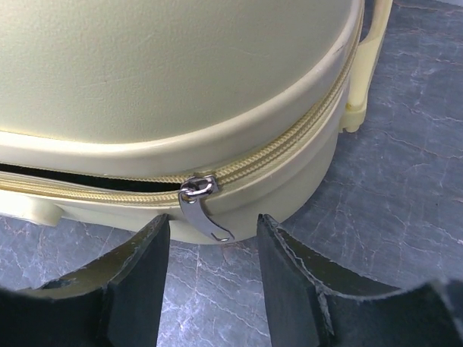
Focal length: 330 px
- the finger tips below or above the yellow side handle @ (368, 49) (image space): Below
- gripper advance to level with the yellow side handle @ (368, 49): 5.2 in
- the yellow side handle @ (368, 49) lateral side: Right
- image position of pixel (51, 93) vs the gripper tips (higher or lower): Higher
